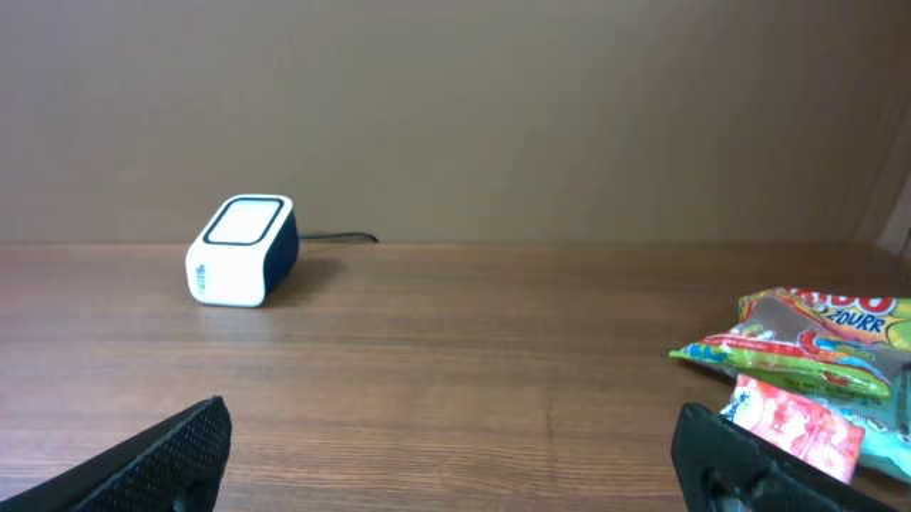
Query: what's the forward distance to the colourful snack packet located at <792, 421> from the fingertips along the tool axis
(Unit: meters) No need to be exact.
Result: Looks like 0.14 m.
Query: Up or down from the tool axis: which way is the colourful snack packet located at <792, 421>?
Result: Go down.
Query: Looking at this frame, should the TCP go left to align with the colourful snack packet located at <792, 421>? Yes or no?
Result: No
